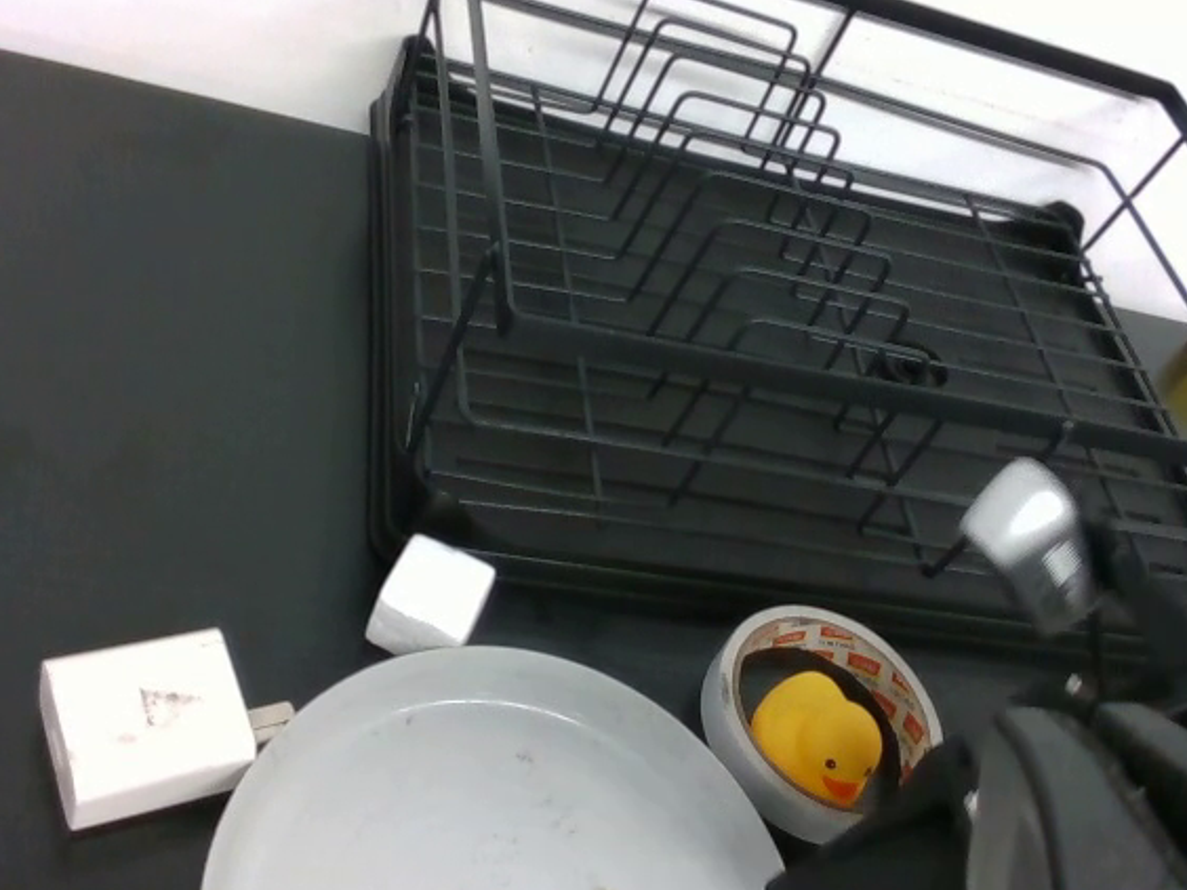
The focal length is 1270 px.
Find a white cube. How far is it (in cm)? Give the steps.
Pixel: (430, 596)
Opposite edges: (407, 654), (454, 550)
Apparent size = √((454 − 407)² + (654 − 550)²) = 114 px
Real size ≈ 4.0 cm
Depth = focal length × real size / apparent size = 1270 × 4.0 / 114 = 44.6 cm
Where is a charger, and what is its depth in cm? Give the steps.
Pixel: (142, 726)
Opposite edges: (149, 642), (186, 799)
Apparent size = √((186 − 149)² + (799 − 642)²) = 161 px
Real size ≈ 5.1 cm
Depth = focal length × real size / apparent size = 1270 × 5.1 / 161 = 40.2 cm
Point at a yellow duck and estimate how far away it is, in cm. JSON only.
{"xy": [823, 735], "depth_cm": 47.0}
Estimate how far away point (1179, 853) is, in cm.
8.6
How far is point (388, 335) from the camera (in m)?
0.550
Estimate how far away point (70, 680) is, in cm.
38.6
